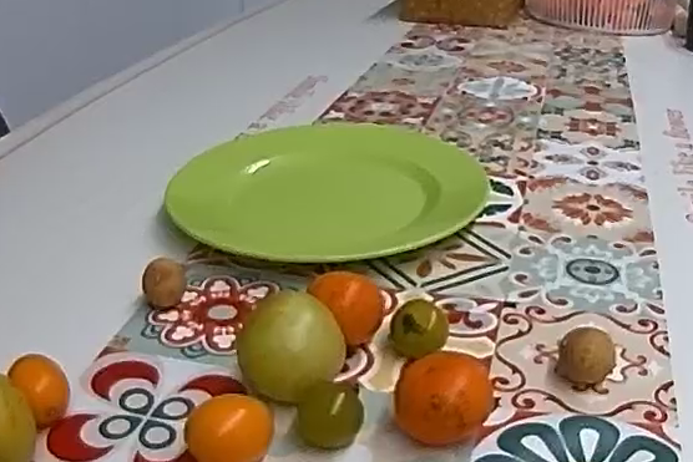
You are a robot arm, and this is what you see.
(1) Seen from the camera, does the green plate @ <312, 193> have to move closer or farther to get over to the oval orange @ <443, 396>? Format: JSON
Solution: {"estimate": "closer"}
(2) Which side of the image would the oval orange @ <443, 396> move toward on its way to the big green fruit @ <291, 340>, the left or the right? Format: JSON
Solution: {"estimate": "left"}
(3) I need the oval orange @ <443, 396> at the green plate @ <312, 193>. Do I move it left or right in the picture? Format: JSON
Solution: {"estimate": "left"}
